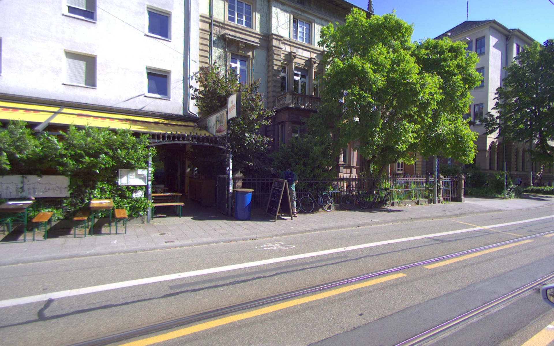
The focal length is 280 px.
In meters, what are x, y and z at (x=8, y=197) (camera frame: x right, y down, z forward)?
(-6.24, 0.50, 6.55)

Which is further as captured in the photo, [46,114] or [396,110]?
[396,110]

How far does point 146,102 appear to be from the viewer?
13.9 m

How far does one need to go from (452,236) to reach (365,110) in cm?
582

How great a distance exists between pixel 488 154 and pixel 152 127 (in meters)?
40.4

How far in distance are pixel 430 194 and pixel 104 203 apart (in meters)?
16.5

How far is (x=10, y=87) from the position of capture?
1132cm

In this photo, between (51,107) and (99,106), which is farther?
(99,106)

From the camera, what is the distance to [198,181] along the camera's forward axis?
12309 mm

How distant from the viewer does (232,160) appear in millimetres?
10590

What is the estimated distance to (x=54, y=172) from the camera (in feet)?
24.6

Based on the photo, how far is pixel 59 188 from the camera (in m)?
7.58

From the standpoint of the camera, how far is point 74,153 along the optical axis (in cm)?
737

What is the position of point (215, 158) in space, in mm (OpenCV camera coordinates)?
(-2467, -635, 11065)

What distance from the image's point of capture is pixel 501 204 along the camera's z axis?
56.5 feet

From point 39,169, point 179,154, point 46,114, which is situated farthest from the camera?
point 179,154

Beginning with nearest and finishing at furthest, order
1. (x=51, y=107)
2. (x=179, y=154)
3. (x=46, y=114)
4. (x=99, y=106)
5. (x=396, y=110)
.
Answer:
(x=46, y=114)
(x=51, y=107)
(x=99, y=106)
(x=396, y=110)
(x=179, y=154)

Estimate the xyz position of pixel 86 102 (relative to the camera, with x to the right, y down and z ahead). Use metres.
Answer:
(-8.22, -2.97, 12.13)

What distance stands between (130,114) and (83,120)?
3458 millimetres

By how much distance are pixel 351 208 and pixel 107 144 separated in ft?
30.6

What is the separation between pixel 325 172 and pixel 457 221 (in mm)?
5245

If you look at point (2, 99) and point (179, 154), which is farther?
point (179, 154)

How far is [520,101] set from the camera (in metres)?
28.4
